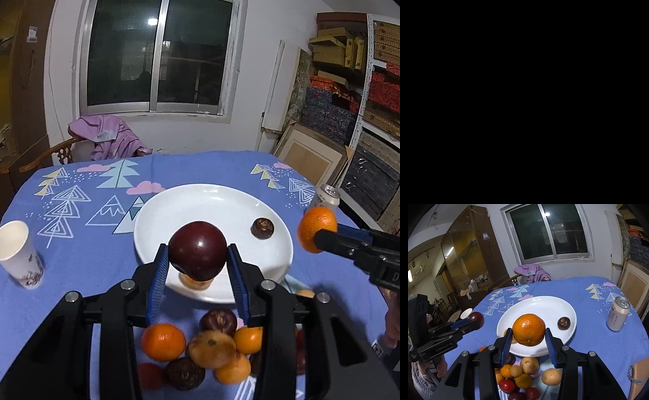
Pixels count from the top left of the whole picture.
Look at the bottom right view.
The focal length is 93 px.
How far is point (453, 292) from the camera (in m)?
1.410
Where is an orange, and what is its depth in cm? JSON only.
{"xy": [529, 330], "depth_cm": 11.0}
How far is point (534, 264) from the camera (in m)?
1.043
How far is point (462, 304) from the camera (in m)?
1.500
